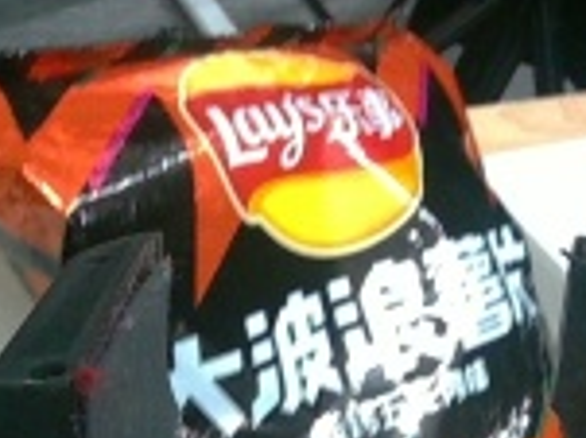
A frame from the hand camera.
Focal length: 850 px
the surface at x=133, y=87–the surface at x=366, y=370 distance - 6.0 cm
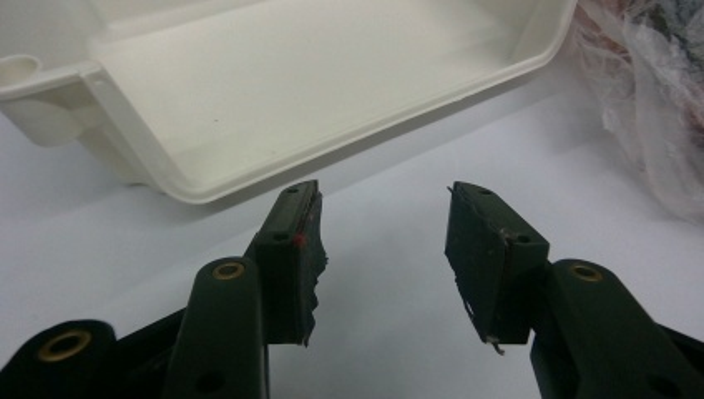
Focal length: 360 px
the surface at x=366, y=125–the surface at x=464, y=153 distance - 6.2 cm
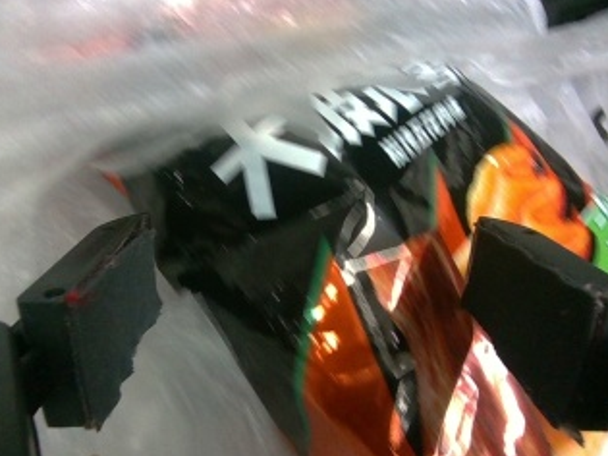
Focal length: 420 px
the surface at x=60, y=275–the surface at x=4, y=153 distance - 11.1 cm
